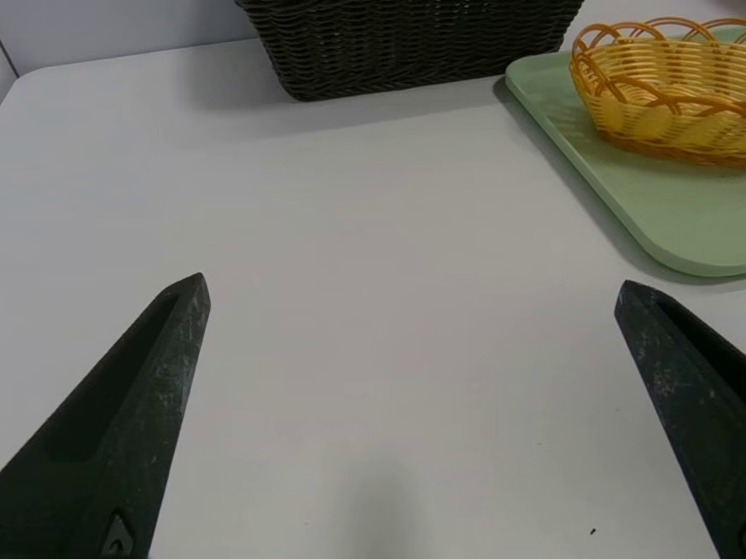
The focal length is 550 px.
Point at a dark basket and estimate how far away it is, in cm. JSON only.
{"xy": [352, 48], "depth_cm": 40.8}
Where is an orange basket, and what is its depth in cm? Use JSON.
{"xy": [700, 99], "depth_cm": 30.0}
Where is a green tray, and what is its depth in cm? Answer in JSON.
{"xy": [723, 220], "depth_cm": 30.8}
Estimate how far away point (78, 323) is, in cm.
28.8
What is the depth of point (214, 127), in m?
0.428
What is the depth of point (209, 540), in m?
0.205
